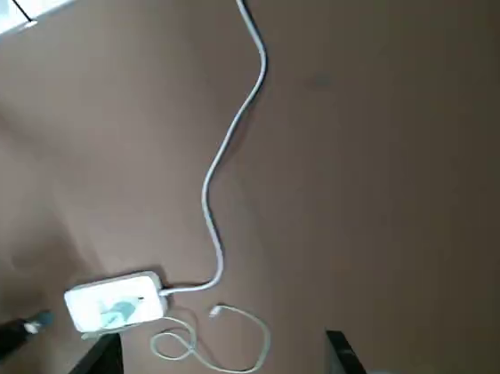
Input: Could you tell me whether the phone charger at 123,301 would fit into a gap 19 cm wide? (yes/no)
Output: Yes.
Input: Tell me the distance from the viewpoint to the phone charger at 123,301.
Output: 63.7 cm.
